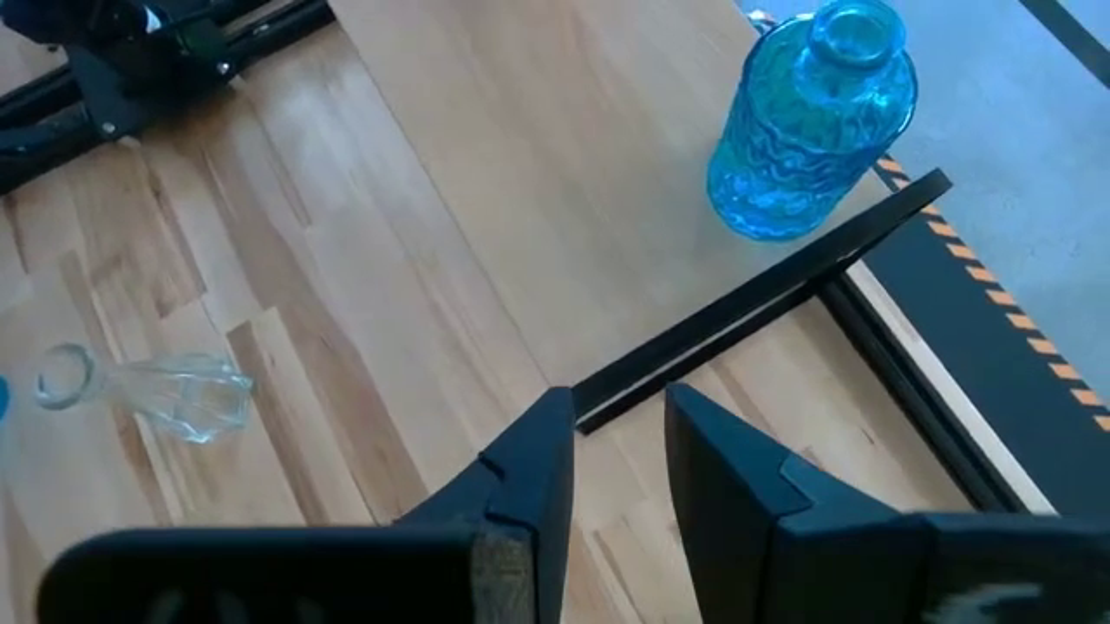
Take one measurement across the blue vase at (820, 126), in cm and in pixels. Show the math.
Actual size ≈ 6.1 cm
Endpoints: (746, 60), (868, 168)
Size in pixels = √((868 − 746)² + (168 − 60)²) = 163 px
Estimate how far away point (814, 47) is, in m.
0.188
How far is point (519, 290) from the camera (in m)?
0.284
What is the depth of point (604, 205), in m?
0.291
